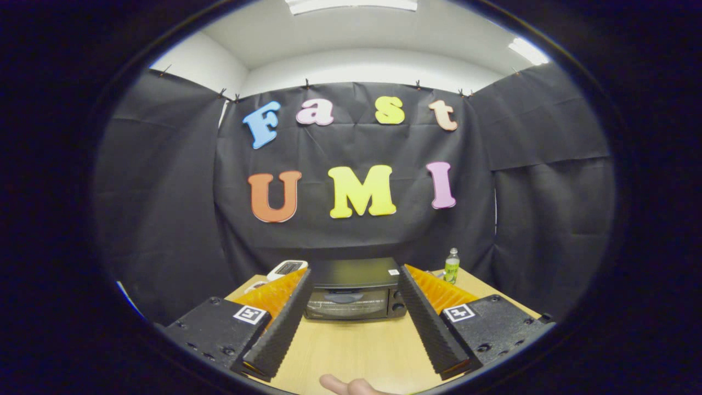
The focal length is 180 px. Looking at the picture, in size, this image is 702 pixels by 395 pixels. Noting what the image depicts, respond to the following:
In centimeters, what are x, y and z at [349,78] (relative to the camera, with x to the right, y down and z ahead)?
(-5.5, -115.2, 109.1)

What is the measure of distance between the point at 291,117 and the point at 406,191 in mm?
914

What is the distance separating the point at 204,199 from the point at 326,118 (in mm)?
947

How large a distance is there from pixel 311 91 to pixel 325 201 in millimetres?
961

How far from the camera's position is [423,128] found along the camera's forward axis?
3.419 ft

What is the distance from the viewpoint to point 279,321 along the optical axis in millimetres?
66

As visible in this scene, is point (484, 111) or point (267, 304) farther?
point (484, 111)

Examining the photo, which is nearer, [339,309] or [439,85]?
[339,309]

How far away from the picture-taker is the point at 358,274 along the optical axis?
0.510 m

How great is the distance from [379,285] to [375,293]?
32mm

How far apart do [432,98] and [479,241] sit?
1.274 metres

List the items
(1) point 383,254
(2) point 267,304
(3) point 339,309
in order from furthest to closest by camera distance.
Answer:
(1) point 383,254
(3) point 339,309
(2) point 267,304

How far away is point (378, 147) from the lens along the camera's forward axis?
1025 mm

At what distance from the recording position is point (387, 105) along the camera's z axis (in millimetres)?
1064

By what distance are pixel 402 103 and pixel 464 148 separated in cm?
57.3

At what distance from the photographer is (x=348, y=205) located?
95.7cm

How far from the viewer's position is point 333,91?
104.9cm

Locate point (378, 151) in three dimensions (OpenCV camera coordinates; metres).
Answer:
(0.132, -0.362, 1.022)

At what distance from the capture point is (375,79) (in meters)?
1.102

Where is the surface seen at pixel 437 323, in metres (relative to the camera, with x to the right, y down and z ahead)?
(0.039, 0.066, 0.061)

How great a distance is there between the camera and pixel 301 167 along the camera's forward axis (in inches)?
37.80

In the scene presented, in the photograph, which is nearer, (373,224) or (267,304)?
(267,304)

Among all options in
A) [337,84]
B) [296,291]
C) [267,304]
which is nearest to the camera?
[267,304]
